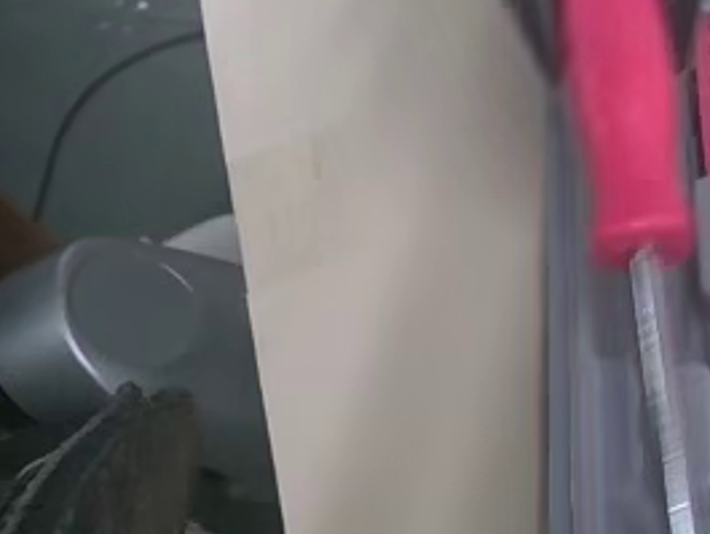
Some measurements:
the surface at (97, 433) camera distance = 8.3 centimeters
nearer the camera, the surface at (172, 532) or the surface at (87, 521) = the surface at (87, 521)
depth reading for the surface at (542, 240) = 26.1 centimeters
